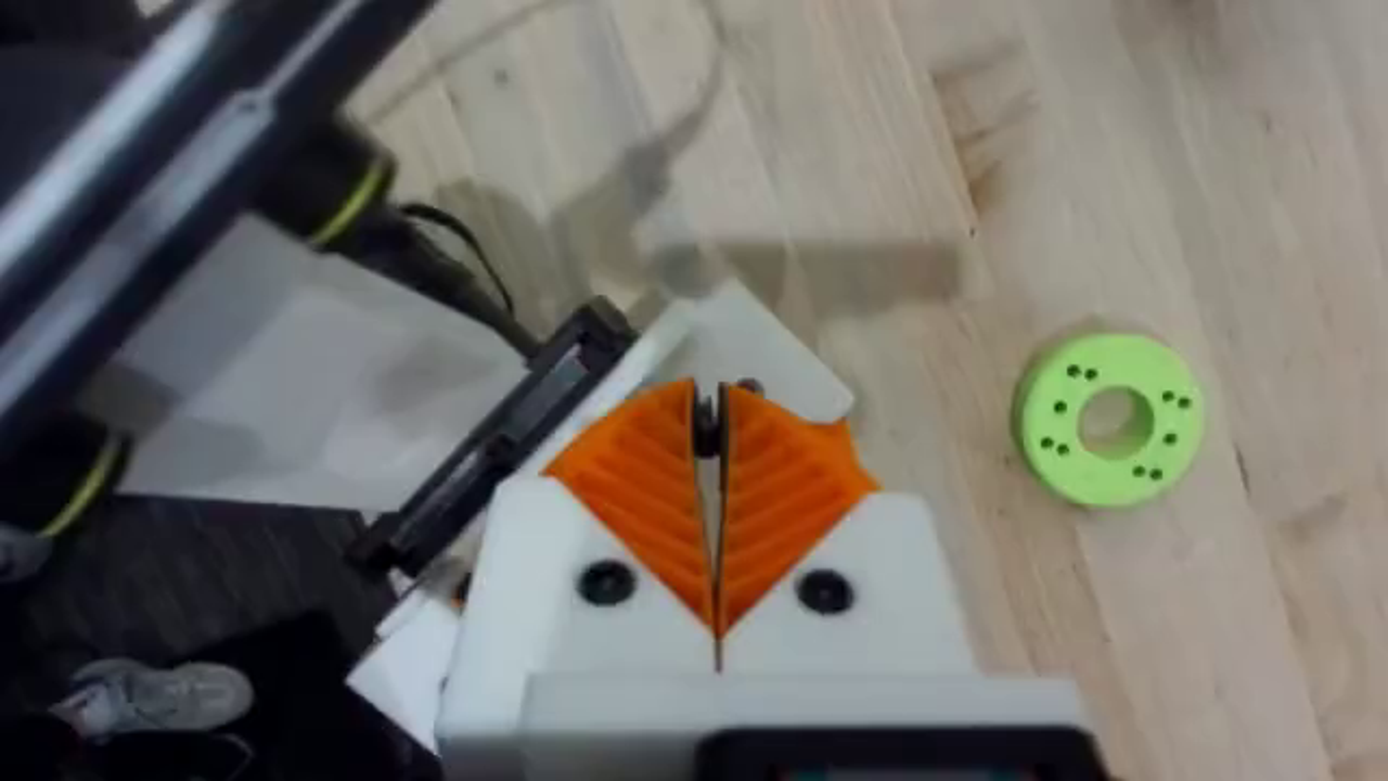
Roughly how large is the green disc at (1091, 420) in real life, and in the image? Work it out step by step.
True size ≈ 9.1 cm
Opposite edges: (1013, 420), (1202, 420)
Size in the image = 1202 - 1013 = 189 px
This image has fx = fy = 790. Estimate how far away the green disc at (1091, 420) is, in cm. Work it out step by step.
Depth = focal length · true size / size in the image = 790 · 9.1 / 189 = 38.0 cm
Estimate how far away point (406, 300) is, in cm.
18.1
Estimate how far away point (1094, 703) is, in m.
0.437
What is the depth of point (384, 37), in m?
0.111
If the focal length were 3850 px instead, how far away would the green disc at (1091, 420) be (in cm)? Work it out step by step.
Depth = focal length · true size / size in the image = 3850 · 9.1 / 189 = 185.4 cm
